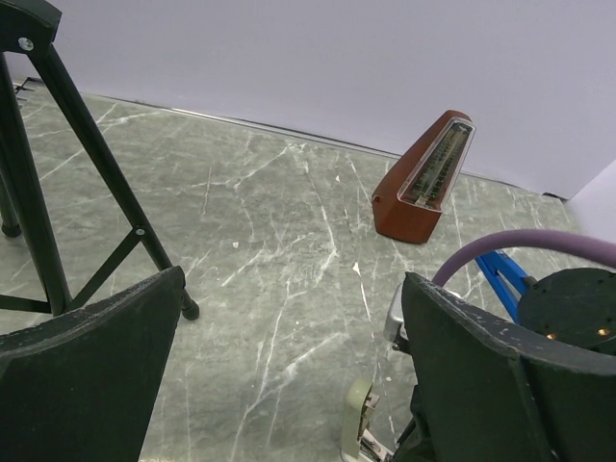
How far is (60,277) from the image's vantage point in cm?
32.7

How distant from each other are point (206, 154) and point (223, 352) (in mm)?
335

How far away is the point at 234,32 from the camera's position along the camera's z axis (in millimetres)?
603

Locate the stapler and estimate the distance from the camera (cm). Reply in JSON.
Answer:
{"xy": [360, 423], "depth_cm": 32.3}

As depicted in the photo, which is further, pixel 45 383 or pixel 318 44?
pixel 318 44

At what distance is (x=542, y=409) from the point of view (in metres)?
0.059

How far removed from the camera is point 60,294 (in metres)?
0.339

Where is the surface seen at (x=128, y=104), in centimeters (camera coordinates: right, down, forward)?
(-30.2, -21.9, 63.4)

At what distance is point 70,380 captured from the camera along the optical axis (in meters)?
0.081

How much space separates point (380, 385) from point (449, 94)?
21.76 inches

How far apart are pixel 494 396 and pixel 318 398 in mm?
367

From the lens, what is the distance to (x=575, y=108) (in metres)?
0.746

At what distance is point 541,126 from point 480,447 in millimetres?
872

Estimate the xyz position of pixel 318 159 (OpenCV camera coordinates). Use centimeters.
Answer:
(2.1, -13.7, 69.9)

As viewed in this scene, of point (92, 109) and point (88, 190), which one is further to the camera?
point (92, 109)

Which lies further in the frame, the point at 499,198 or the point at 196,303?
the point at 499,198

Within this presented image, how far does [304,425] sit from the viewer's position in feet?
1.264

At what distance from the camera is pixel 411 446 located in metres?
0.302
